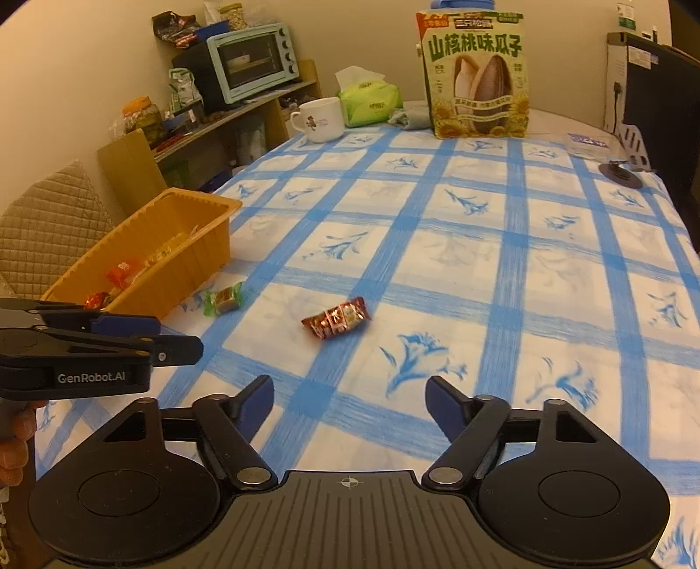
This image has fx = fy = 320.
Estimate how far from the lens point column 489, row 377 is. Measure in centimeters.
Around 21.0 cm.
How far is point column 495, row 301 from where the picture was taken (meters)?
0.256 m from the camera.
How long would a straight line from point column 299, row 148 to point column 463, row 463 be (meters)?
It's about 0.662 m.
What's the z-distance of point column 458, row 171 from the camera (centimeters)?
42.6 cm from the camera.
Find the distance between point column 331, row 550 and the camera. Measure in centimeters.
It's 3.9 cm away.
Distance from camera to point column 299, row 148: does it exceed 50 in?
No
